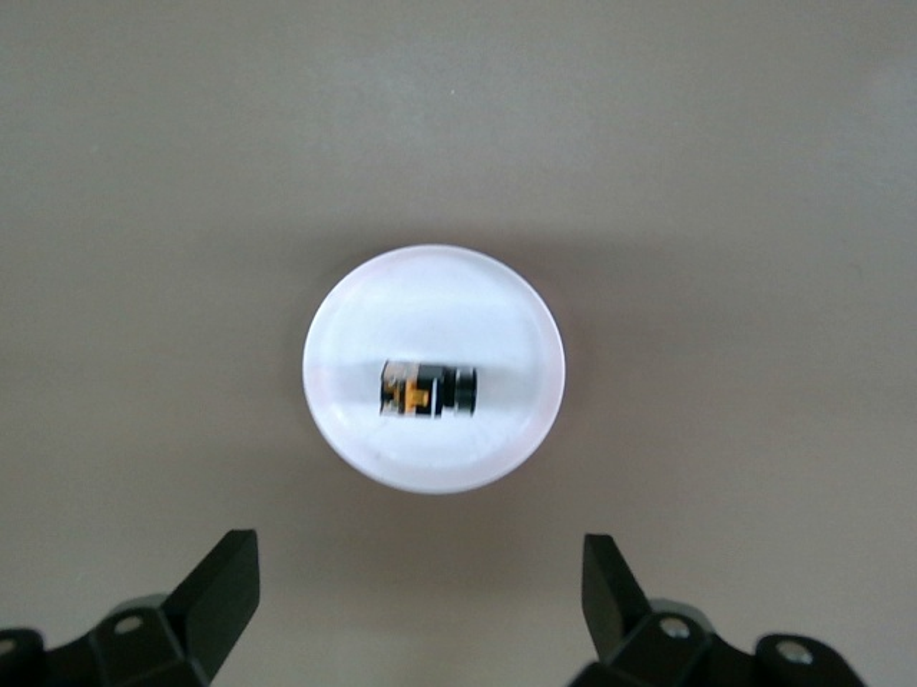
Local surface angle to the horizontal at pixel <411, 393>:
7 deg
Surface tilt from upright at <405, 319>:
88 deg
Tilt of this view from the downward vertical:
15 deg
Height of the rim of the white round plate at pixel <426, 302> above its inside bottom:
0.6 inches
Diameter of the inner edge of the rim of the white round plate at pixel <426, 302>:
6.8 inches
